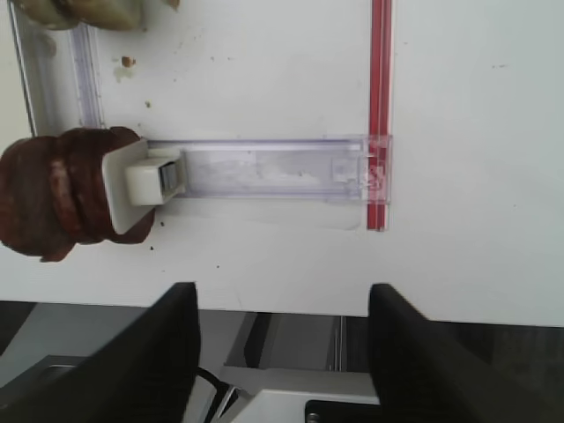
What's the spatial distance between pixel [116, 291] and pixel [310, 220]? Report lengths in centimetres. 13.7
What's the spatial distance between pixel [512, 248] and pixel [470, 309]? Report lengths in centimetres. 4.4
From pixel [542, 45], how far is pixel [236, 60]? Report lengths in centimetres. 15.5
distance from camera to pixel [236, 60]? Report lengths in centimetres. 23.4
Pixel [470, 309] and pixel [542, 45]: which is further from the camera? pixel [470, 309]
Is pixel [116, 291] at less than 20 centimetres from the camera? No.
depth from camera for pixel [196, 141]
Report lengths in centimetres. 24.8
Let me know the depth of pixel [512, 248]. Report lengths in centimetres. 24.4
